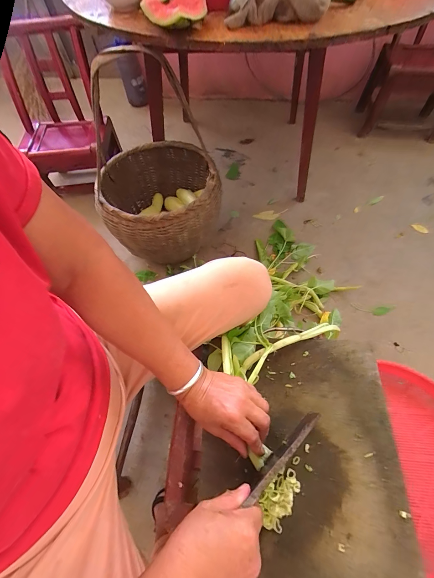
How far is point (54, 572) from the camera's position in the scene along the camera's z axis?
0.29m

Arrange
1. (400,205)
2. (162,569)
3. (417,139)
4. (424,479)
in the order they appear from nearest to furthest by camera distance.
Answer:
(162,569)
(424,479)
(400,205)
(417,139)

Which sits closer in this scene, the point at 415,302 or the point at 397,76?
the point at 415,302

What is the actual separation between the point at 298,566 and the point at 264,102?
180.7 centimetres

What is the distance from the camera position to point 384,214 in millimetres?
1160

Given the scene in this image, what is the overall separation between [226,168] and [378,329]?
0.97 metres

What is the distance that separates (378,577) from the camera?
310mm

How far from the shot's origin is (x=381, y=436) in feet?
1.24

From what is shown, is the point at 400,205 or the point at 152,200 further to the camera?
the point at 400,205

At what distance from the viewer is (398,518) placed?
335 mm

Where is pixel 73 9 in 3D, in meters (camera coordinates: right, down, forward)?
(-0.328, -0.639, 0.594)

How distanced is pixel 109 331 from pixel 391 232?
1.19 m

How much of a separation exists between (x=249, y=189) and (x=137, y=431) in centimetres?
109.6

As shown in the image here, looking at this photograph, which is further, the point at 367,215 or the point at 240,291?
the point at 367,215

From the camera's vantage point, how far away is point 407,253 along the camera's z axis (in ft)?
3.42

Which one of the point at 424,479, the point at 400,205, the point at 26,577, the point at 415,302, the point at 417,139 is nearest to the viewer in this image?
the point at 26,577

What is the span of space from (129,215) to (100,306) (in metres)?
0.48

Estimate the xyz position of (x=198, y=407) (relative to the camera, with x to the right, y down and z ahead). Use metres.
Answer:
(-0.024, 0.159, 0.351)

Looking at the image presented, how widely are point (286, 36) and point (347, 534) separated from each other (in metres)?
0.79

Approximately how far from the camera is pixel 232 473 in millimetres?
369

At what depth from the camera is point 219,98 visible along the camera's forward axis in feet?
5.12

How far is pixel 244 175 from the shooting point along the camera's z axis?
1.33 m

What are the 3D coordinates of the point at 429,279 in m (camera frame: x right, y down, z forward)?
(0.793, -0.037, 0.973)
